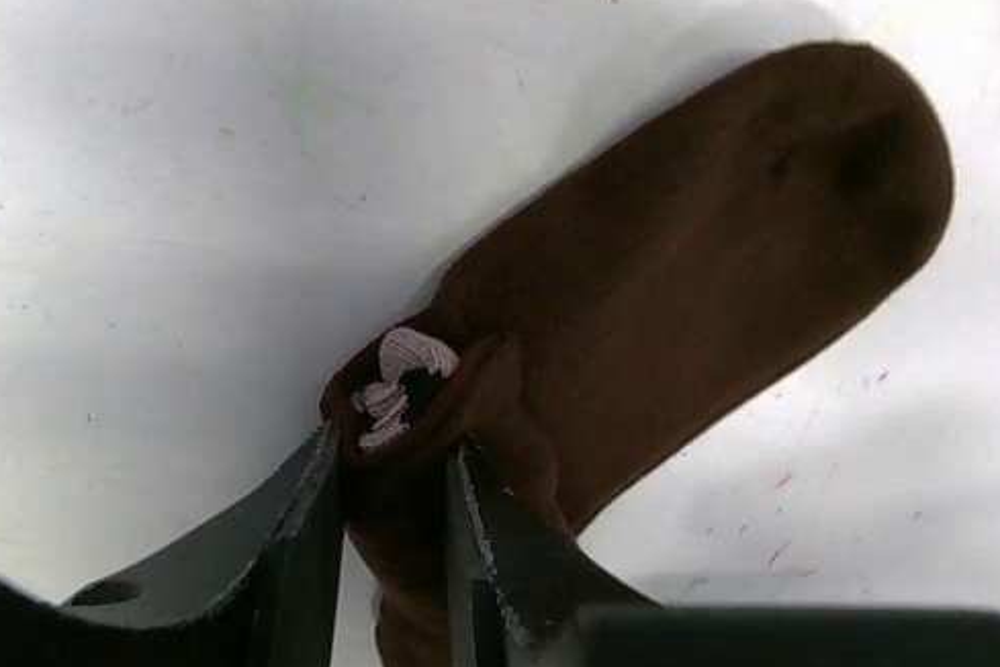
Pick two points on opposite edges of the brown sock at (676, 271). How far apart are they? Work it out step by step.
Real size ≈ 15.2 cm
Edge pixels: (377, 573), (887, 59)
Size in pixels = √((887 − 377)² + (573 − 59)²) = 724 px
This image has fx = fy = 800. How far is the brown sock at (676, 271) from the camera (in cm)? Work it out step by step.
Depth = focal length × real size ÷ size in pixels = 800 × 15.2 ÷ 724 = 16.8 cm
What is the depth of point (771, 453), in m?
0.223
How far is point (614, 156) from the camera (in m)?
0.159
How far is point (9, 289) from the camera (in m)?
0.130
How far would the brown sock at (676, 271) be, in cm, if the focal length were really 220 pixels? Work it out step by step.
Depth = focal length × real size ÷ size in pixels = 220 × 15.2 ÷ 724 = 4.6 cm
